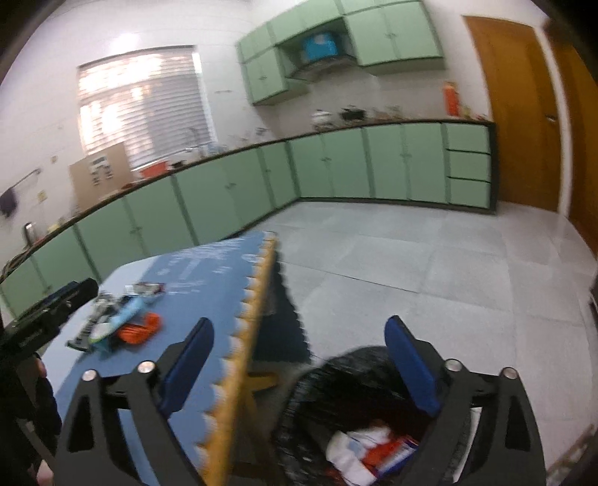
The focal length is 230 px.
Operator: Is the surface at (x=280, y=77) less than 330 centimetres away from where the picture was taken? Return a boolean.
Robot: True
Operator: What distance separates the surface at (x=307, y=94) from the camera? No need to be exact. Don't use digits.
Robot: Two hundred forty-three centimetres.
Operator: which is deeper the surface at (x=228, y=238) or the surface at (x=241, y=132)
Robot: The surface at (x=241, y=132).
Operator: Next, the distance between the surface at (x=311, y=270) and the surface at (x=228, y=238). No need to be exact. Don't use digits.
Robot: One hundred five centimetres.
Operator: Answer this for the image: the surface at (x=249, y=171) closer to the camera than the surface at (x=311, y=270)? Return a boolean.
Robot: False
Operator: The surface at (x=121, y=235) — depth? No need to be exact. Don't use digits.
Robot: One hundred thirty centimetres.
Operator: The surface at (x=280, y=77) is how far from the surface at (x=307, y=94)? No need to be exact. Don't use digits.
Robot: Forty-nine centimetres.
Operator: how far apart the surface at (x=249, y=171) and the surface at (x=121, y=235)
No need to be exact. Don't use digits.
Robot: One hundred thirty-two centimetres.
